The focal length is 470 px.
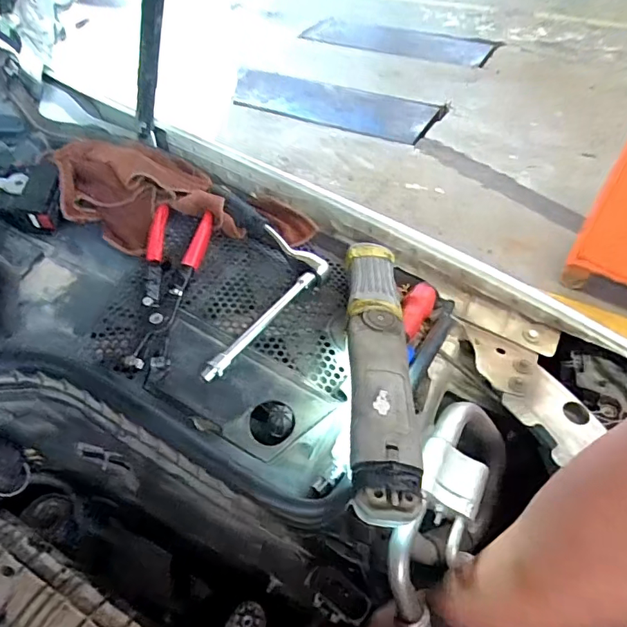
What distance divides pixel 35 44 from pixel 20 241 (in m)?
0.385

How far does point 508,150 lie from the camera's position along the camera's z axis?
2.584 m

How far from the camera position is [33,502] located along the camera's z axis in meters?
0.518

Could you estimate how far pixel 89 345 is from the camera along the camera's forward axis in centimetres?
45.0

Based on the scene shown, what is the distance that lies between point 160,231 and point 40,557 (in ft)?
1.174

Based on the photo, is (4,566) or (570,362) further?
(570,362)

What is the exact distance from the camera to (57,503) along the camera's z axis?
0.531 meters

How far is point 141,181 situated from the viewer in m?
0.541

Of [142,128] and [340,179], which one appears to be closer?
[142,128]

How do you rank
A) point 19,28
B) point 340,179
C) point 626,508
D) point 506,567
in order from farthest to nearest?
point 340,179 > point 19,28 > point 506,567 > point 626,508

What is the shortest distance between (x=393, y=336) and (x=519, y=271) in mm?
1810

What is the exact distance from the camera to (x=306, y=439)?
0.405m

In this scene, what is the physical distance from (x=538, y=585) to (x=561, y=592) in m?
0.015

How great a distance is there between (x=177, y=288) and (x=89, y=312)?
88mm

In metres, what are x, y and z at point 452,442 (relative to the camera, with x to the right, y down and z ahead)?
(0.130, 0.121, 0.442)

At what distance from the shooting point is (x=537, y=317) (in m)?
0.569

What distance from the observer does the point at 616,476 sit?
0.289 m

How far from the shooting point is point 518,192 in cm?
240.9

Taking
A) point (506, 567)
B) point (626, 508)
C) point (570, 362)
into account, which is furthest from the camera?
point (570, 362)

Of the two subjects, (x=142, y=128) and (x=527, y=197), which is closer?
(x=142, y=128)

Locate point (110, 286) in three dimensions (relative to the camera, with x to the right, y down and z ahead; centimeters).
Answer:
(-21.3, -2.8, 49.4)

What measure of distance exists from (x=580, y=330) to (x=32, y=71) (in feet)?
2.839

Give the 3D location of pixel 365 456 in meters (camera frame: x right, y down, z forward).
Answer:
(0.038, 0.104, 0.344)
